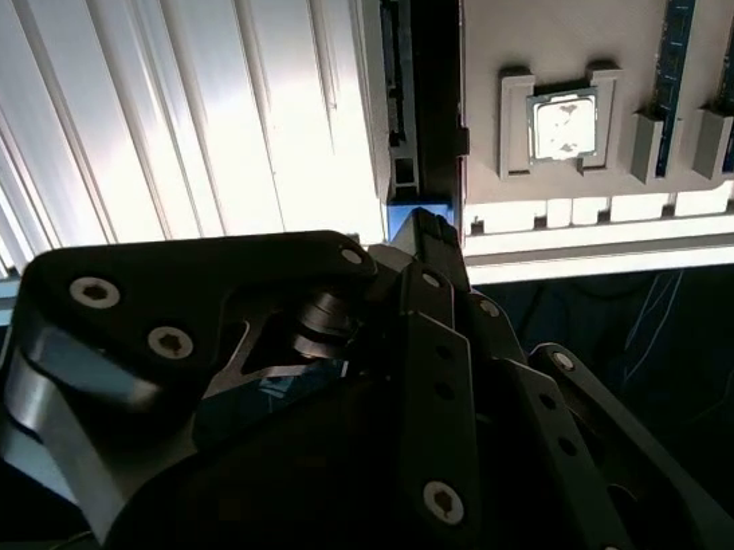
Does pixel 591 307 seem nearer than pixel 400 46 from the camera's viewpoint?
No

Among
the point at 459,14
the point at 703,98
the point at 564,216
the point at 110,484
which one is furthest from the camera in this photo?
the point at 564,216

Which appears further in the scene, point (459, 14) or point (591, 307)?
point (591, 307)

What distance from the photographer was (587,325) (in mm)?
1341

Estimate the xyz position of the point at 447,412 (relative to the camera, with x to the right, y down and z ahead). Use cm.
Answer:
(1.2, 2.1, 8.0)

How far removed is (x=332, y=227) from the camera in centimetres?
34.5

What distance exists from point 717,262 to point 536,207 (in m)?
0.129

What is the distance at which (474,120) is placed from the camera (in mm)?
298

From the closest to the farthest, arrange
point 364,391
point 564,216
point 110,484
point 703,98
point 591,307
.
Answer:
point 110,484
point 364,391
point 703,98
point 564,216
point 591,307

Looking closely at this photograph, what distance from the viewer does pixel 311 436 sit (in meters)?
0.077

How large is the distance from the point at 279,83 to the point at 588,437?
26.2 cm

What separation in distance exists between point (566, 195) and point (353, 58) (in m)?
0.149

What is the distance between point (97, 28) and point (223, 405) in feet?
4.391

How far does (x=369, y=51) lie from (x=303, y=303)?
22.3 centimetres

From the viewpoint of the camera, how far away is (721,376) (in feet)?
4.573

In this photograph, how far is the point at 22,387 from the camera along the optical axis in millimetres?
79

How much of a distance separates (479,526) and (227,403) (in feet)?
5.024

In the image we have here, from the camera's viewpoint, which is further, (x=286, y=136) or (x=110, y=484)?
(x=286, y=136)

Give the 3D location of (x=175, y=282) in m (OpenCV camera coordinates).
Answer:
(-0.030, 0.001, 0.084)

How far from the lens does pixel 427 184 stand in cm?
16.5

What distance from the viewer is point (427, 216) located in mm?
160

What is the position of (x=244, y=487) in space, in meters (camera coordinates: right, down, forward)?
(-0.015, 0.026, 0.066)

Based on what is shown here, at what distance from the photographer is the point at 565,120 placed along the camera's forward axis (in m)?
0.284
